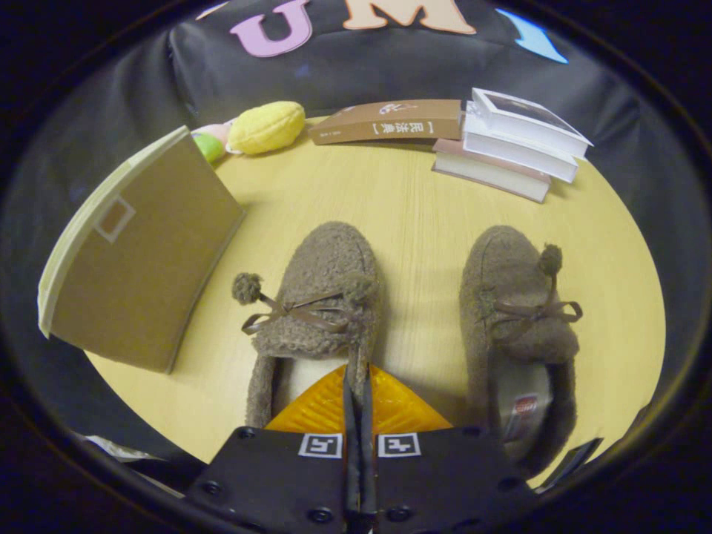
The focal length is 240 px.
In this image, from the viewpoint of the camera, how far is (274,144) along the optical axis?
15.70 inches

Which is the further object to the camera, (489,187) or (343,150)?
(343,150)

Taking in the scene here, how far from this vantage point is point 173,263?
0.21m

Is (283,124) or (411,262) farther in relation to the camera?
(283,124)

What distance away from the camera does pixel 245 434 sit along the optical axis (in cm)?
6.4

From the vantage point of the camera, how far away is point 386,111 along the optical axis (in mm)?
354

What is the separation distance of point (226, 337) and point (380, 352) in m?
0.17

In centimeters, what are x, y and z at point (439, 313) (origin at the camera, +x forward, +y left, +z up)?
(21.0, -7.6, -4.8)

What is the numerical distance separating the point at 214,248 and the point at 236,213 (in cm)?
7.0

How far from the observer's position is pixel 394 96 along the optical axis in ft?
1.81

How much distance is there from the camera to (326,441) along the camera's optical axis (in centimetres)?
6.3

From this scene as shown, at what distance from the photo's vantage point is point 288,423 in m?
0.08

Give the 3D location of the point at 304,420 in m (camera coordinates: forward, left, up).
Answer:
(0.083, 0.023, -0.075)

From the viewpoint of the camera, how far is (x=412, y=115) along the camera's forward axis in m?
0.31

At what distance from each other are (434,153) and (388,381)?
0.37 meters

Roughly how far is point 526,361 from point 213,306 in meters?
0.30

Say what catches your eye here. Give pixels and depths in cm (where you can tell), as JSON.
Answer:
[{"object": "yellow plush toy", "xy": [266, 125], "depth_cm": 36.4}, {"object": "closed brown storage box", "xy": [133, 245]}, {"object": "wooden table", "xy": [415, 199], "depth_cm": 28.6}, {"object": "brown book", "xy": [392, 122], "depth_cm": 31.5}]

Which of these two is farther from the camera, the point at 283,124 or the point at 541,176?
the point at 283,124
